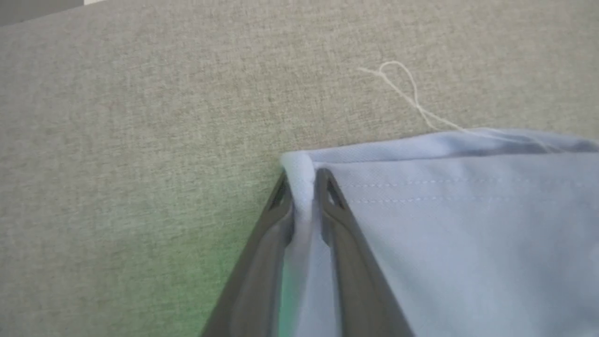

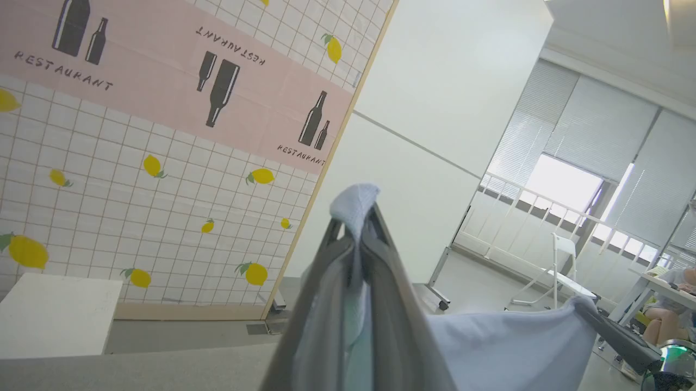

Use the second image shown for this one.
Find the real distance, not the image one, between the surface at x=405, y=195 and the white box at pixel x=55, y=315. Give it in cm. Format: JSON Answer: {"result_cm": 132.6}
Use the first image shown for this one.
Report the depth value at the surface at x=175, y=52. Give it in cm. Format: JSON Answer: {"result_cm": 11.7}
